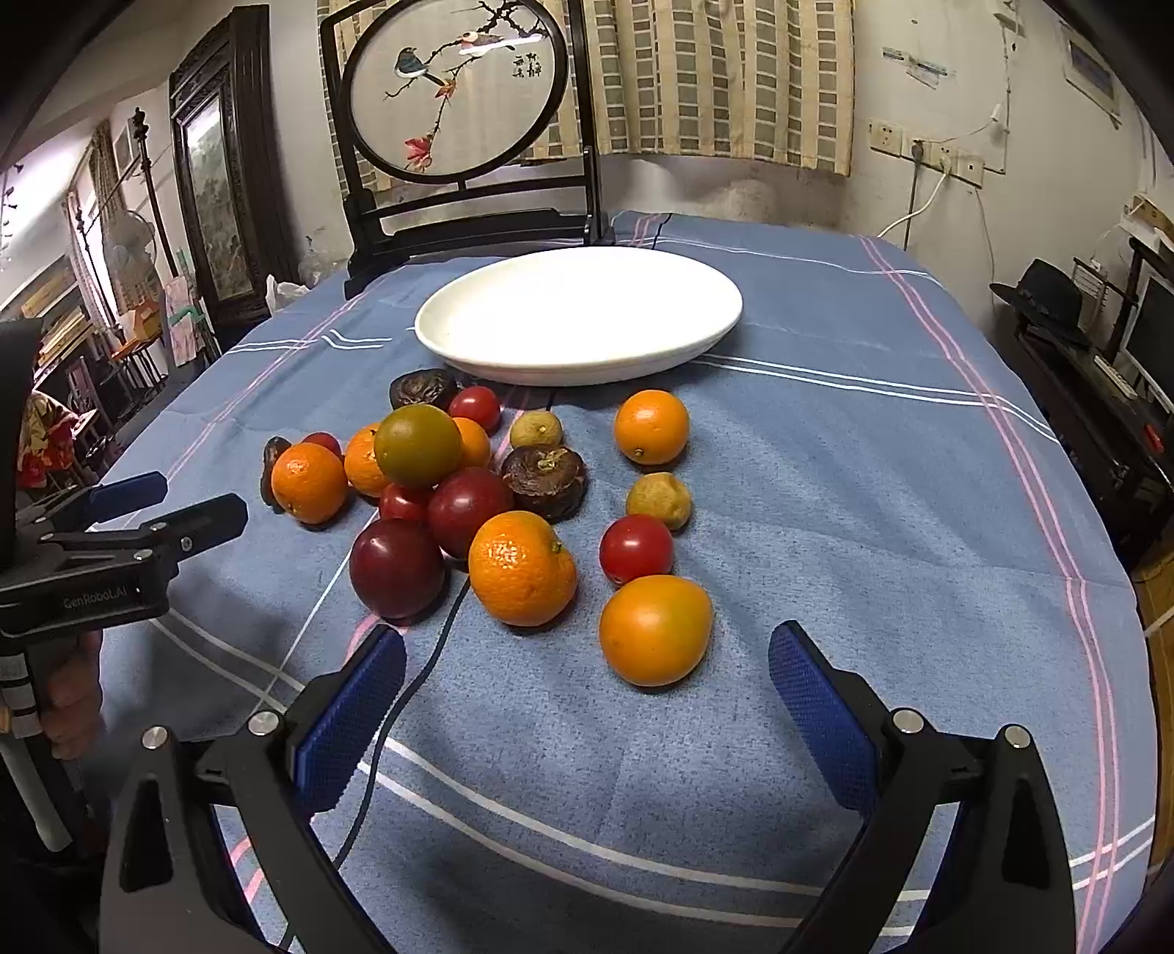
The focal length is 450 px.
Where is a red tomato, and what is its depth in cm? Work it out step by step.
Pixel: (637, 544)
Endpoints: (599, 557), (671, 538)
Apparent span = √((671 − 599)² + (557 − 538)²) = 74 px
Actual span ≈ 2.9 cm
Depth = focal length × actual span / apparent span = 450 × 2.9 / 74 = 17.6 cm
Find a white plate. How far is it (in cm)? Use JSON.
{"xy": [601, 312], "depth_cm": 36.0}
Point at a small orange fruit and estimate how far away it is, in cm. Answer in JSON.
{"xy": [307, 475], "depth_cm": 20.0}
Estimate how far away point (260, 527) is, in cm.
22.4
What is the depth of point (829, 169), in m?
0.691
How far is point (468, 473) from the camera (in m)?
0.186
